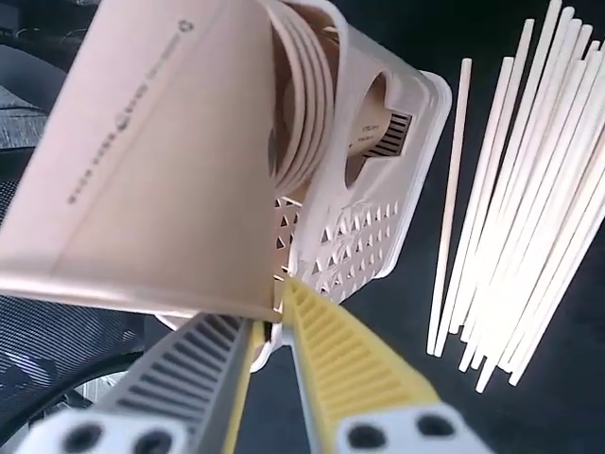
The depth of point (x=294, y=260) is seven inches.
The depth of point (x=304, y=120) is six inches.
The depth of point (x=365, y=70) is seven inches.
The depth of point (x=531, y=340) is ten inches.
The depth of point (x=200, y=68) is five inches.
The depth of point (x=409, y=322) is twelve inches.
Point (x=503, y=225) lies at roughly ten inches from the camera.
